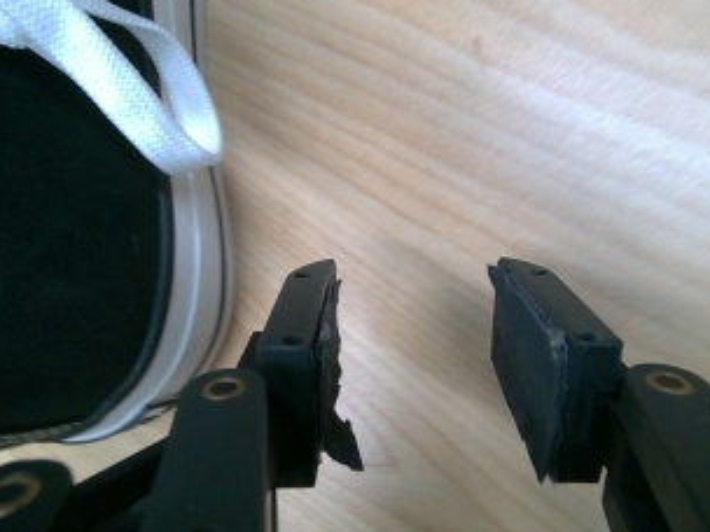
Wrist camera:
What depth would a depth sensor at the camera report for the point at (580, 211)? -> 12.2 centimetres
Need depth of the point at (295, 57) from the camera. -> 14.1 centimetres
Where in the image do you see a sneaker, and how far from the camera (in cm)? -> (31, 274), 8.8 centimetres
